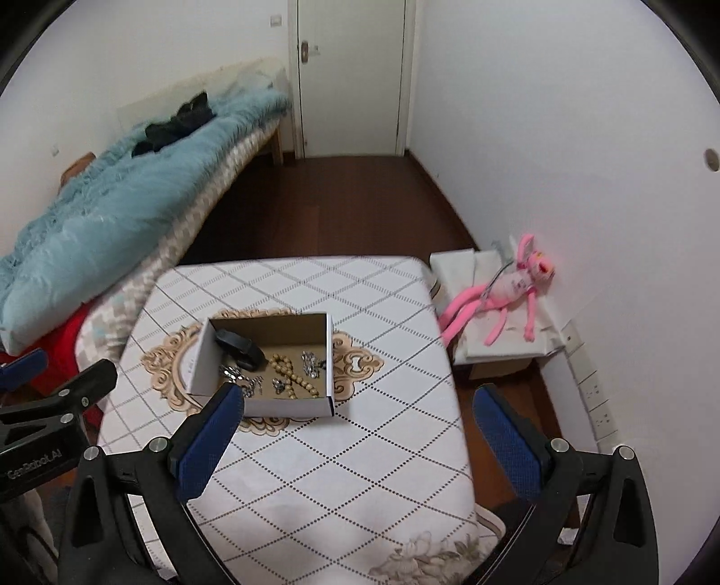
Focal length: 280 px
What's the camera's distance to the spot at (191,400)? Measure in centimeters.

34.4 centimeters, roughly.

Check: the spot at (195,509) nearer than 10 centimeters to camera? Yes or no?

no

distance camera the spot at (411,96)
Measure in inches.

Its depth is about 68.1 inches.

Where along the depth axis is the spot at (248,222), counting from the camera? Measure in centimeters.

143.9 centimeters.

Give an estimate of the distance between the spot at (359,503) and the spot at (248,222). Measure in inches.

They're about 59.1 inches apart.

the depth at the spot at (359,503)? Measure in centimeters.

Close to 26.9 centimeters.

